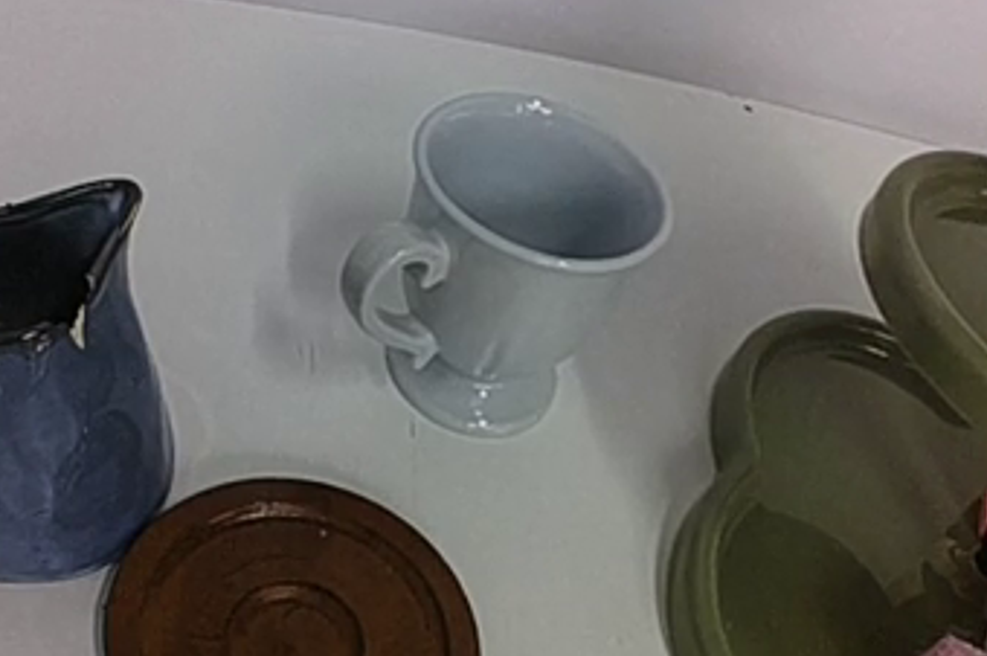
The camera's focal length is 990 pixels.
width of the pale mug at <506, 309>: 0.07 meters
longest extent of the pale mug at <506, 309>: 0.12 meters
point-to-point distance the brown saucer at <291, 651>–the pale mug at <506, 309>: 0.12 meters
